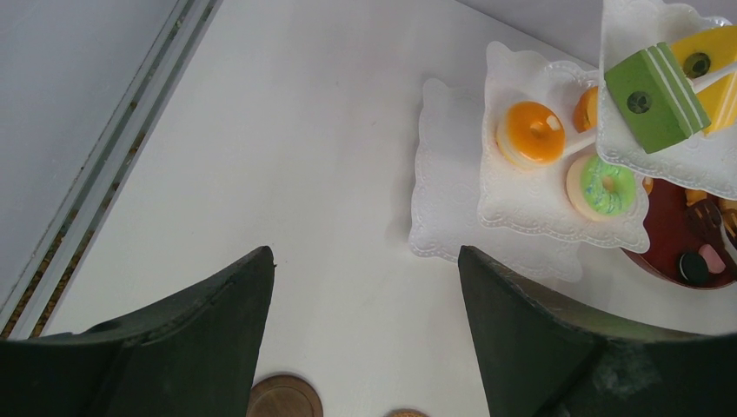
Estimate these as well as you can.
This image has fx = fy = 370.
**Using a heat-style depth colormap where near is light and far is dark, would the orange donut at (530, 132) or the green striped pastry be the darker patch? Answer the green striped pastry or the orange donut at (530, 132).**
The orange donut.

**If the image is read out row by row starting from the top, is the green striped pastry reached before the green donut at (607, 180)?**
Yes.

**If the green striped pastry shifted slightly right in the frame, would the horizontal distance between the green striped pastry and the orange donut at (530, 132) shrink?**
No.

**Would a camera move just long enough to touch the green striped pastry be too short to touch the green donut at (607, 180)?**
Yes.

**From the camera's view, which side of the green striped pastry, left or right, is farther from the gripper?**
Right.

